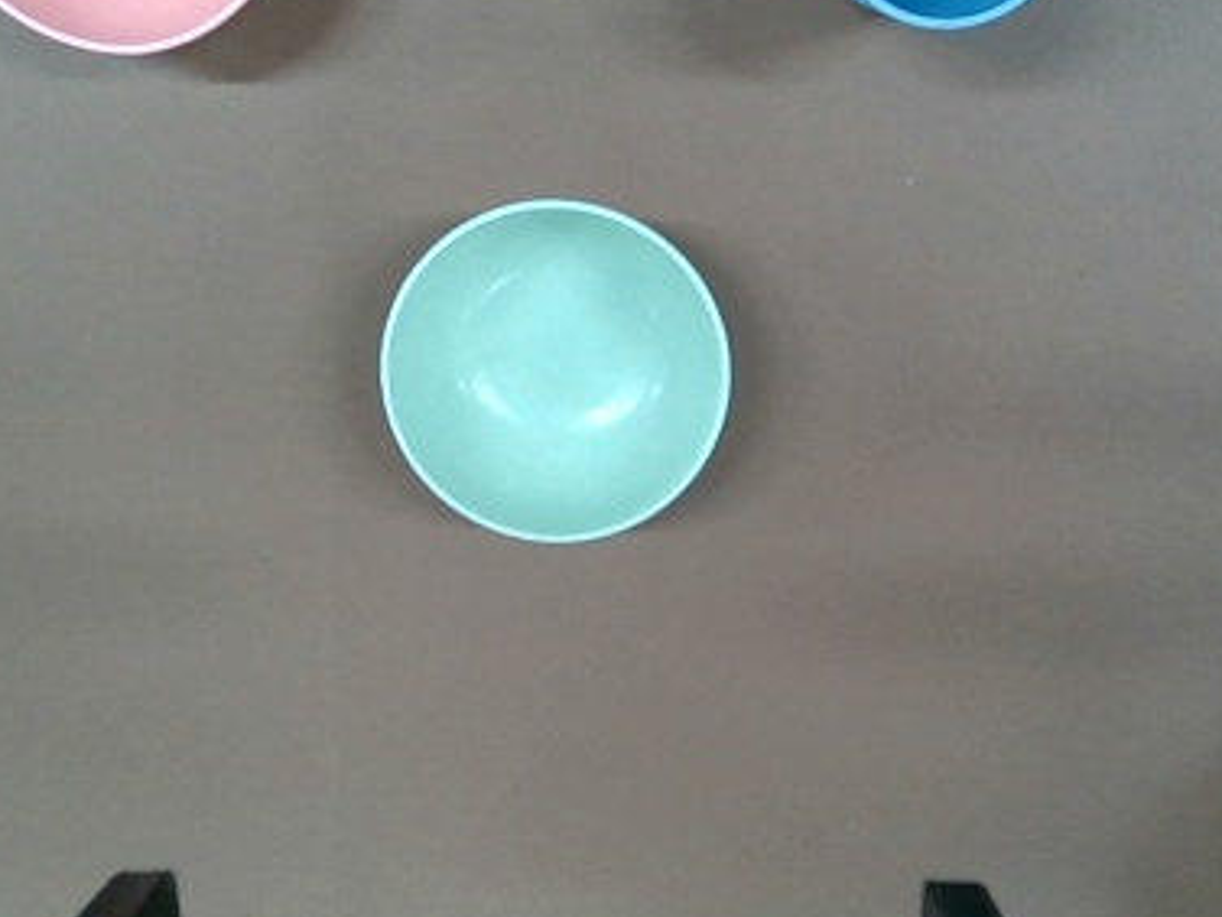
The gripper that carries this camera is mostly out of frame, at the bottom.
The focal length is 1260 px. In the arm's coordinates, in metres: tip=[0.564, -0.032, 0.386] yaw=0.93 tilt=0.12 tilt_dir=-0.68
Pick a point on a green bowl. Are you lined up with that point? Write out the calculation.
Green bowl: at (554, 369)
Spot straight below the gripper: (614, 381)
Gap right in the picture ~ -0.025 m
Gap up in the picture ~ 0.005 m
Picture right, in the arm's axes = (cos(yaw), sin(yaw)) = (cos(0.93), sin(0.93)) = (0.598, 0.802)
Picture up, in the arm's axes = (-sin(yaw), cos(yaw)) = (-0.802, 0.598)
Move = gap right * picture right + gap up * picture up = -0.025 * (0.598, 0.802) + 0.005 * (-0.802, 0.598) = (-0.019, -0.017) m
Target = tip + move = (0.564, -0.032) + (-0.019, -0.017) = (0.545, -0.049) m
Length of the move = sqrt((-0.019)**2 + (-0.017)**2) = 0.025 m
Lined up (within 0.02 m)? 0.025 >= 0.02, so no
